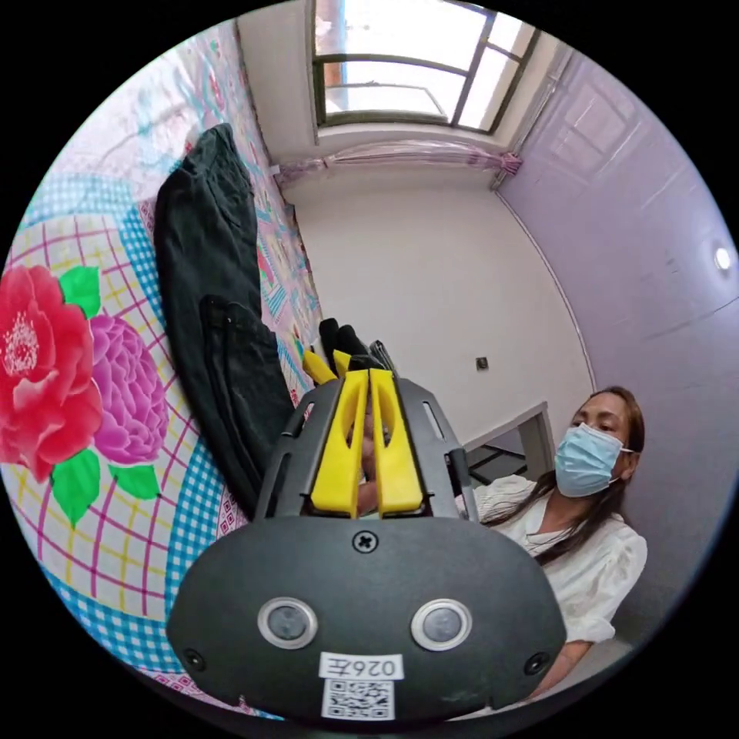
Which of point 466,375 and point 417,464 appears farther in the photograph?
point 466,375

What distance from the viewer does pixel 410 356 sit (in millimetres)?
1274

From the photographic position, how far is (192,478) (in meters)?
0.101

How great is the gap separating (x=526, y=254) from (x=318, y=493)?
7.012 ft

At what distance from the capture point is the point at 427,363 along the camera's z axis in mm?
1268

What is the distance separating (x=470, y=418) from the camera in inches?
48.76

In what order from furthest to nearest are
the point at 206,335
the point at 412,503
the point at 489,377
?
1. the point at 489,377
2. the point at 206,335
3. the point at 412,503

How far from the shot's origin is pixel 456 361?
1.265 meters

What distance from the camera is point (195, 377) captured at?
12.5cm

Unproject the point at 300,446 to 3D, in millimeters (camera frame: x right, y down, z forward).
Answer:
(-28, 27, 77)

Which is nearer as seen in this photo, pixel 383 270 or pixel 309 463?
pixel 309 463

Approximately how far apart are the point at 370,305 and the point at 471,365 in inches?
28.80

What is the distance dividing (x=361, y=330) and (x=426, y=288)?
20.08 inches

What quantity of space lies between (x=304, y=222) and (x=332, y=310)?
2.642 feet

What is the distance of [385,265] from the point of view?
1.326 metres

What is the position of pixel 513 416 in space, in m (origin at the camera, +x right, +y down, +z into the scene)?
(0.922, 0.264, 1.241)

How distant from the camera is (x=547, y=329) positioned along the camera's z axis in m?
1.322

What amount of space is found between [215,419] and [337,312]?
1.259 meters

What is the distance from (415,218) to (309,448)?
180.3 centimetres

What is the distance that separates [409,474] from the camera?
0.230ft

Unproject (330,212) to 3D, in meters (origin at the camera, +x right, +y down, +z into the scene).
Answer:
(-0.336, -1.254, 1.355)

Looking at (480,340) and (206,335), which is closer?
(206,335)

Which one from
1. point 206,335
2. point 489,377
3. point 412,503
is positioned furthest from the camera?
point 489,377
